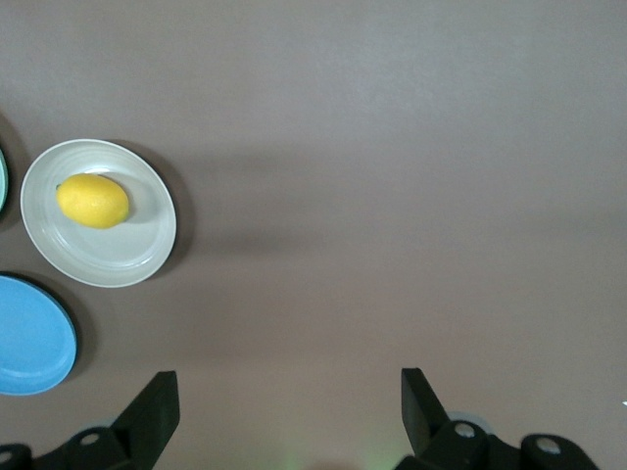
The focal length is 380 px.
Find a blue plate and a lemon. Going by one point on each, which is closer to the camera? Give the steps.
Blue plate: at (37, 337), depth: about 55.6 cm
Lemon: at (90, 200), depth: about 43.4 cm
Comparison: 43.4 < 55.6
Closer to the camera: lemon
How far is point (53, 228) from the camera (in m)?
0.496
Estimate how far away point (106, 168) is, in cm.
47.9
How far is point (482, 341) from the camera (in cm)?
56.3
